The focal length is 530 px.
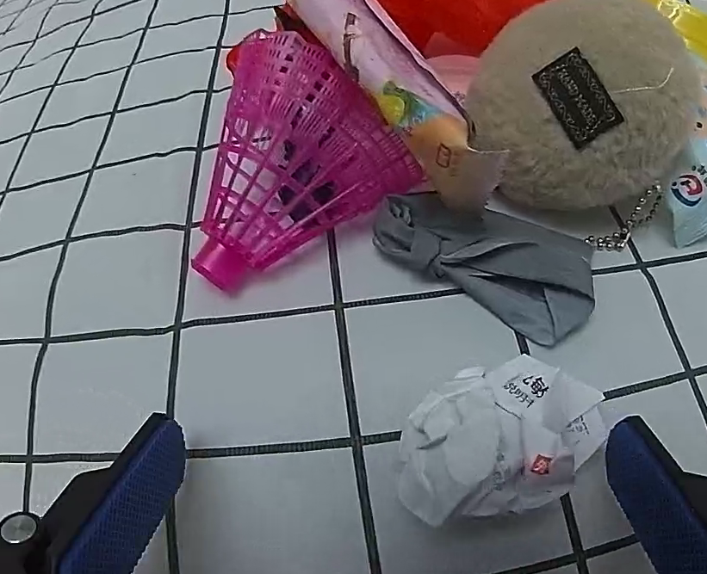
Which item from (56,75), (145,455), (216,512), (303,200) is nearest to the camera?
(145,455)

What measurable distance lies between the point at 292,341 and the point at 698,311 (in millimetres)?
121

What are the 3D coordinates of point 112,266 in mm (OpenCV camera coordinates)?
(-79, -6, 161)

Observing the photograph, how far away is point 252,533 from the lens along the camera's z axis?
11.3cm

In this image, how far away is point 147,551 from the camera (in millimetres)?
110

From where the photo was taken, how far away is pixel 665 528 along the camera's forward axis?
0.08m

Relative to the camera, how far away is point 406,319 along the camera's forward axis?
0.14 meters

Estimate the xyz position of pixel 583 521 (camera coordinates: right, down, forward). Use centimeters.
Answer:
(5.3, 5.6, 10.8)

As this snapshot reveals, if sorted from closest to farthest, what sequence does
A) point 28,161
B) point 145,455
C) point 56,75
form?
point 145,455 < point 28,161 < point 56,75

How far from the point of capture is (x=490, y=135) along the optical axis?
0.14 meters

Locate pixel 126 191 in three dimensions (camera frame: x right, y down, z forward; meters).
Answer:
(-0.084, -0.034, 0.180)

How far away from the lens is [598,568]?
0.10 meters

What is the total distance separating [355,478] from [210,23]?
0.24 m

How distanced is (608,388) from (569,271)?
0.109ft

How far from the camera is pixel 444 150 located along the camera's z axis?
111mm

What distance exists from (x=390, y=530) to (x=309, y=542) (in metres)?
0.02

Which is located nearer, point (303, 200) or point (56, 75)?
point (303, 200)

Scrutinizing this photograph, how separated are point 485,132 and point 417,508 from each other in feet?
0.34

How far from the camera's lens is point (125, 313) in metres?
0.15

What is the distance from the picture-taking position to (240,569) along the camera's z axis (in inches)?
4.26

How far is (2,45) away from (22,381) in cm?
28.4

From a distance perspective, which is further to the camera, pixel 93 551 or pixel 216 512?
pixel 216 512

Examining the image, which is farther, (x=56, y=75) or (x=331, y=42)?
(x=56, y=75)
